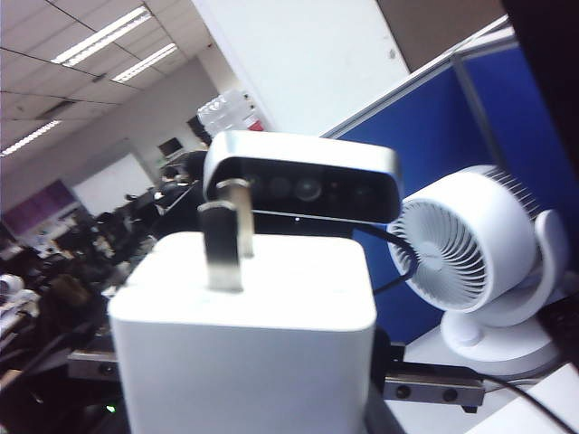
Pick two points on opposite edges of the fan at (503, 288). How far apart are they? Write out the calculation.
Physical size: about 29.5 cm
Edge pixels: (444, 177), (545, 366)
Size in the image = sqrt((545 - 444)^2 + (366 - 177)^2) = 214 px
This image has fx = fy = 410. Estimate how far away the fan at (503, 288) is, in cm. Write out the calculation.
Distance from the camera = focal length * physical size / size in the image = 410 * 29.5 / 214 = 56.5 cm
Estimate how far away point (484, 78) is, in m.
0.661
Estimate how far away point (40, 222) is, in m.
5.616
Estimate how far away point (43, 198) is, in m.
5.596
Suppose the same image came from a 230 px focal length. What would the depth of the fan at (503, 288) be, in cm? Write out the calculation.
Distance from the camera = focal length * physical size / size in the image = 230 * 29.5 / 214 = 31.7 cm
